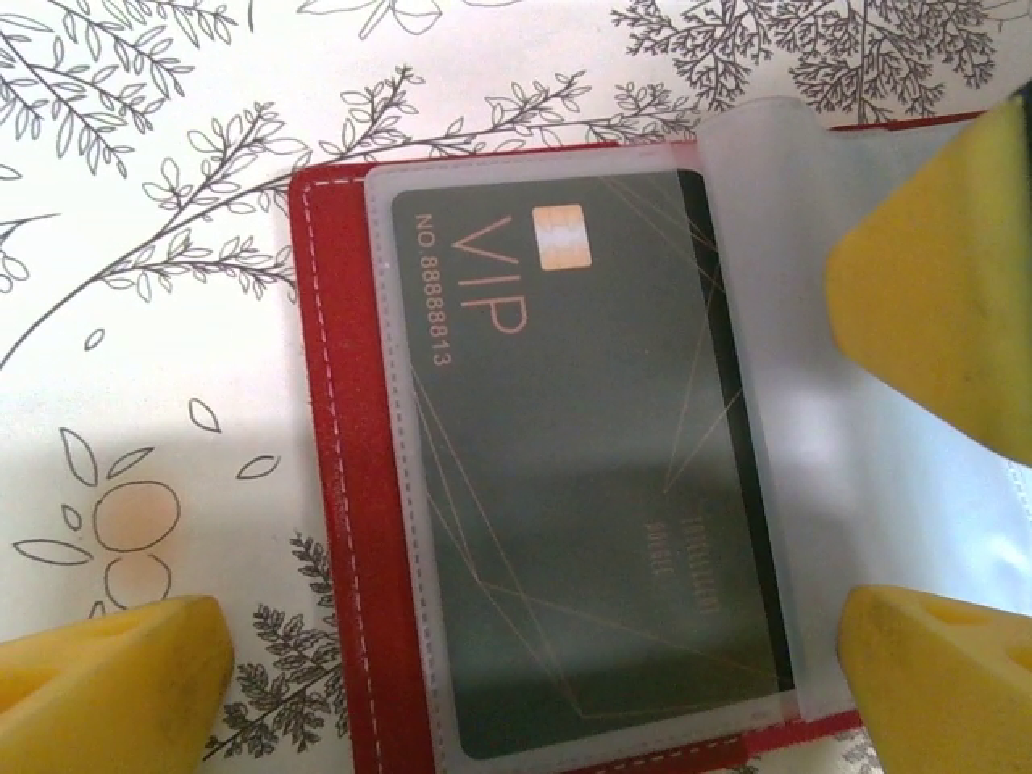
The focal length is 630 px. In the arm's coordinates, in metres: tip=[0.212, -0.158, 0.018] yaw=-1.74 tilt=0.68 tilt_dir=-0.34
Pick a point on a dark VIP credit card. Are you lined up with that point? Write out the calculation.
Dark VIP credit card: at (603, 552)
Where the gripper would land if lowered straight down: (533, 617)
Gap right in the image ≈ 0.010 m
Gap up in the image ≈ 0.010 m
Image right, in the arm's axes = (cos(yaw), sin(yaw)) = (cos(-1.74), sin(-1.74)) = (-0.168, -0.986)
Image up, in the arm's axes = (-sin(yaw), cos(yaw)) = (0.986, -0.168)
Move = gap right × image right + gap up × image up = 0.010 × (-0.168, -0.986) + 0.010 × (0.986, -0.168) = (0.008, -0.012) m
Goal = tip + move = (0.212, -0.158) + (0.008, -0.012) = (0.220, -0.170) m
Length of the move = √(0.008² + (-0.012)²) = 0.014 m
Lined up (within 0.02 m)? 0.014 < 0.02, so yes
